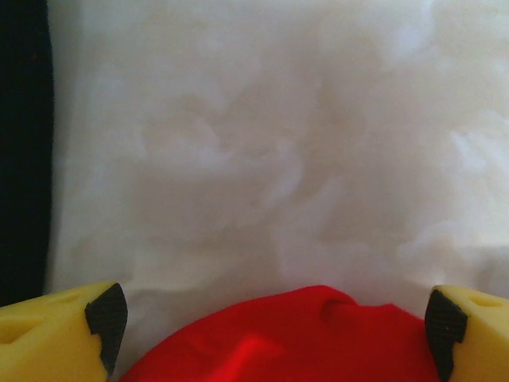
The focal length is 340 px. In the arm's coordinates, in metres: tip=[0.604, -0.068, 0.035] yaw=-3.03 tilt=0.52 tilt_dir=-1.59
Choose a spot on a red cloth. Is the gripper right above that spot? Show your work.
Red cloth: pixel (310, 334)
Where the gripper would land: (273, 293)
Gap right in the picture ≈ 0.010 m
Gap up in the picture ≈ -0.010 m
Picture right, in the arm's axes = (cos(yaw), sin(yaw)) = (cos(-3.03), sin(-3.03)) = (-0.994, -0.111)
Picture up, in the arm's axes = (-sin(yaw), cos(yaw)) = (0.111, -0.994)
Move = gap right * picture right + gap up * picture up = 0.010 * (-0.994, -0.111) + (-0.010) * (0.111, -0.994) = (-0.011, 0.009) m
Goal = tip + move = (0.604, -0.068) + (-0.011, 0.009) = (0.593, -0.059) m
Distance to move = sqrt((-0.011)^2 + 0.009^2) = 0.014 m
Lined up (within 0.02 m)? 0.014 < 0.02, so yes
